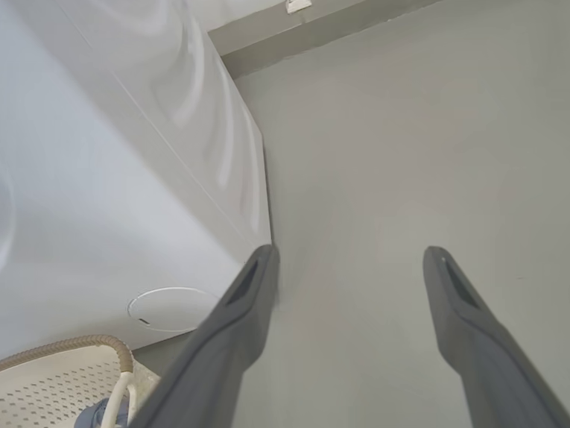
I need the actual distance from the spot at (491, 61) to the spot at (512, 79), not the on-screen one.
0.085m
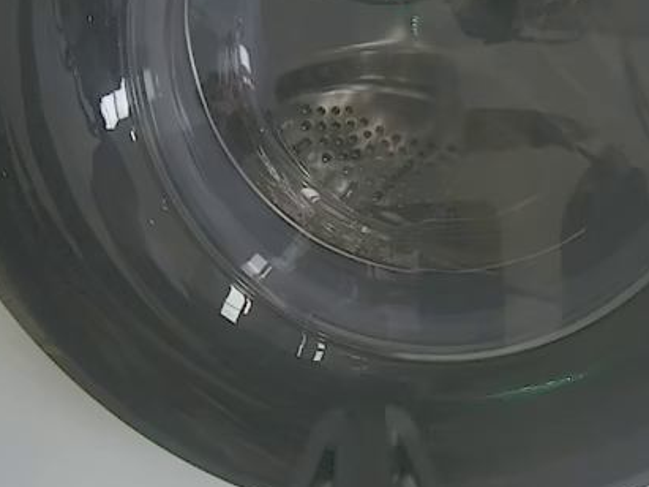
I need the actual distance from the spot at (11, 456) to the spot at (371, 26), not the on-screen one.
0.366m
